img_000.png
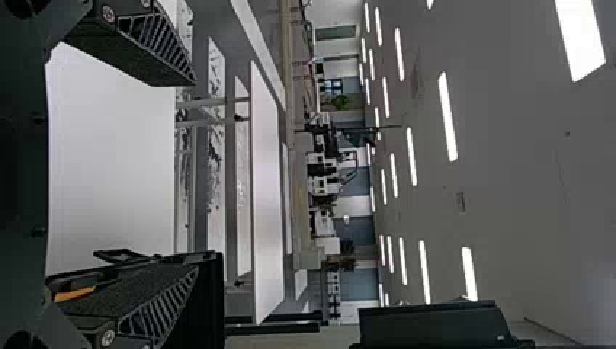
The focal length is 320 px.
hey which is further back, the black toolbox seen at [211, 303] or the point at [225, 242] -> Given the black toolbox seen at [211, 303] and the point at [225, 242], the farther one from the lens is the point at [225, 242].
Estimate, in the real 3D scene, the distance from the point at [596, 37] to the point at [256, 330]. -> The distance from the point at [596, 37] to the point at [256, 330] is 2.98 m.
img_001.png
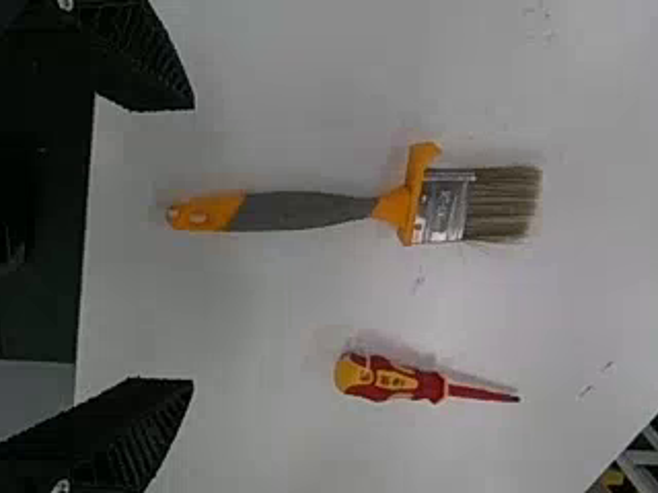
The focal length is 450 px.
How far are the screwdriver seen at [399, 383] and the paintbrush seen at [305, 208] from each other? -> The distance from the screwdriver seen at [399, 383] to the paintbrush seen at [305, 208] is 0.16 m.
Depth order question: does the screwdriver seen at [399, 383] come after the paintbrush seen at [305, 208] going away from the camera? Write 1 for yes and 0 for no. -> 1
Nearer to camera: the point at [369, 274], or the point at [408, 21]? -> Between the point at [369, 274] and the point at [408, 21], the lens is nearest to the point at [408, 21].
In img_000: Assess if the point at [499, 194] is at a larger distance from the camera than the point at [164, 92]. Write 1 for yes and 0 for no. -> 1
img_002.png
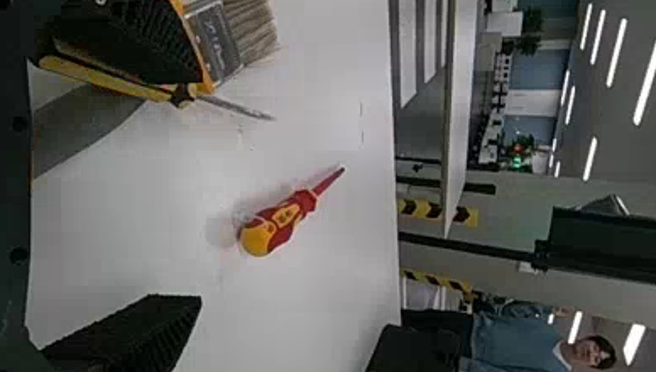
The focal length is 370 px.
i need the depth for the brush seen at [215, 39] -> From the viewpoint of this photo, the brush seen at [215, 39] is 0.23 m away.
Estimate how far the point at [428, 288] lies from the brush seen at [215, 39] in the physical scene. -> The direct distance between the brush seen at [215, 39] and the point at [428, 288] works out to 5.96 m.
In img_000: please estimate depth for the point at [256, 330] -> From the lens, the point at [256, 330] is about 2.26 m away.
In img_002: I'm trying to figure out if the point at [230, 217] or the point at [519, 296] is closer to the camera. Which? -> Comparing how far the point at [230, 217] and the point at [519, 296] are from the camera, the nearer is the point at [230, 217].
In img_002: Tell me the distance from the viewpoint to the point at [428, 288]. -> The distance from the camera to the point at [428, 288] comes out to 5.69 m.
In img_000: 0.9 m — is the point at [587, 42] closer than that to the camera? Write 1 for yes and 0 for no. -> 0
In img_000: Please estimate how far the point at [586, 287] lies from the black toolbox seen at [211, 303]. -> The distance separating the point at [586, 287] and the black toolbox seen at [211, 303] is roughly 2.67 m.
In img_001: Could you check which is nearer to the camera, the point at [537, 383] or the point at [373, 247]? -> In the comparison between the point at [537, 383] and the point at [373, 247], the closer to the camera is the point at [373, 247].
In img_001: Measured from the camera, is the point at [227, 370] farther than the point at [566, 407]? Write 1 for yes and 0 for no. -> 0
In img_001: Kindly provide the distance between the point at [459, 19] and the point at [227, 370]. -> Going straight from the point at [459, 19] to the point at [227, 370] covers 0.28 m.
